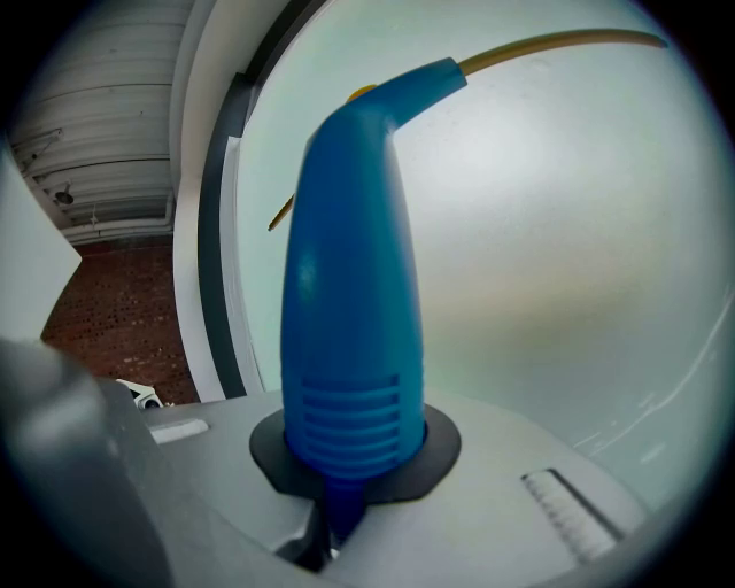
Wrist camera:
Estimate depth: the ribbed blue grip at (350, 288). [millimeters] Close to 40 mm.
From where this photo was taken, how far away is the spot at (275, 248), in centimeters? It's about 42.7 cm away.
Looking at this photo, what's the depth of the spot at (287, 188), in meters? I'd say 0.416 m.
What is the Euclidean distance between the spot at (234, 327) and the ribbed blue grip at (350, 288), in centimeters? Around 54.0 cm, point to point.
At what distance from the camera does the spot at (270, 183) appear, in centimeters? Roughly 42.2 cm.
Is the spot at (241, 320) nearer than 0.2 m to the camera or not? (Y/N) N
